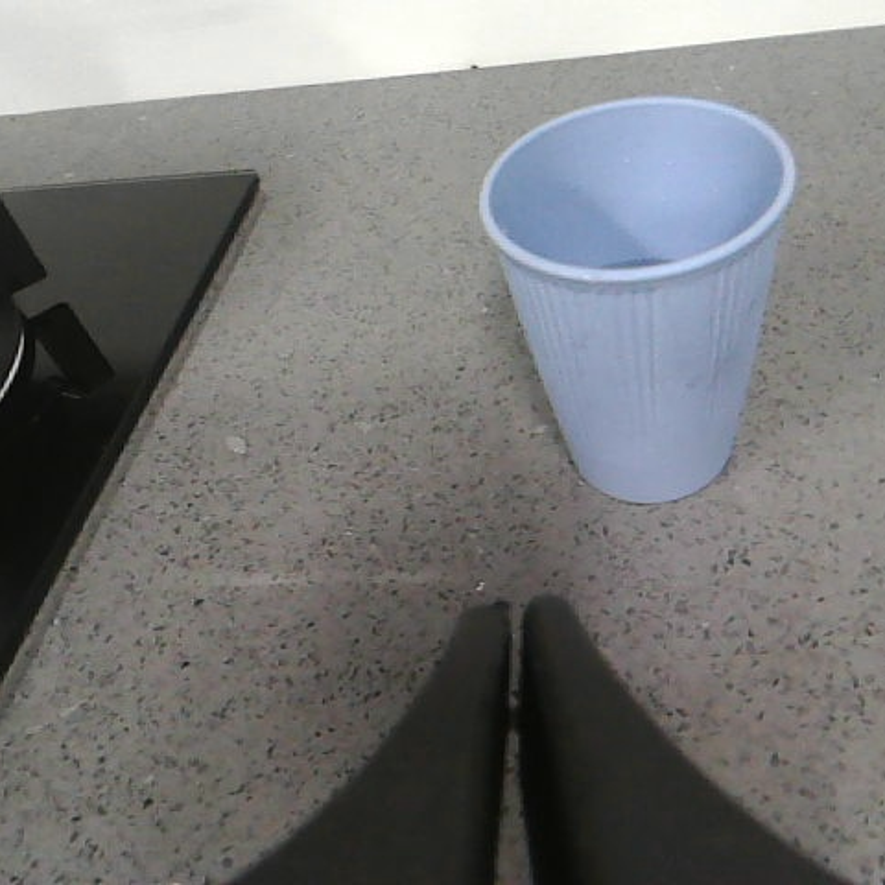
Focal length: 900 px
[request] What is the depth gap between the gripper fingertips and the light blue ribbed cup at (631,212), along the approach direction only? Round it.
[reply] 7 in
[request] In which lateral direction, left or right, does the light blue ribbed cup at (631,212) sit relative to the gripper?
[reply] right
